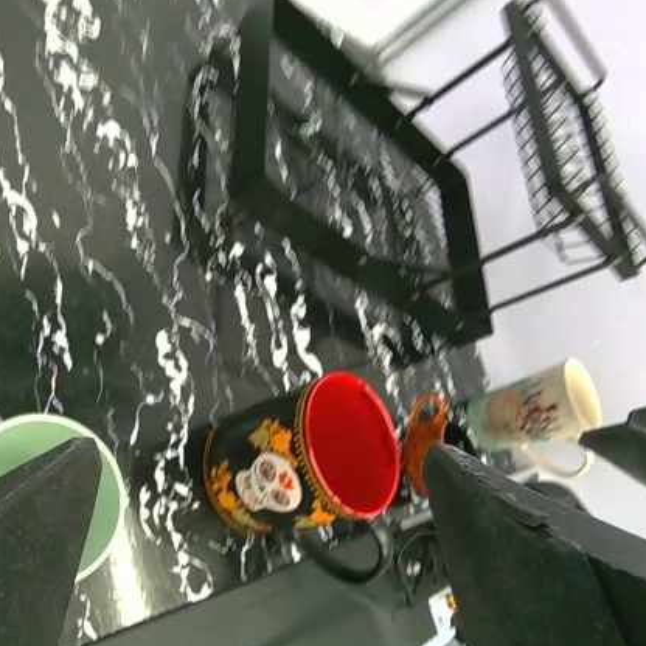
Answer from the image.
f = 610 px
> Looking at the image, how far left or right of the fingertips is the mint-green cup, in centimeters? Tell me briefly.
Estimate: 11.8 centimetres to the left.
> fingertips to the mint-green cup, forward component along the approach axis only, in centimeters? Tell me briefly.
8.1 centimetres from the fingertips.
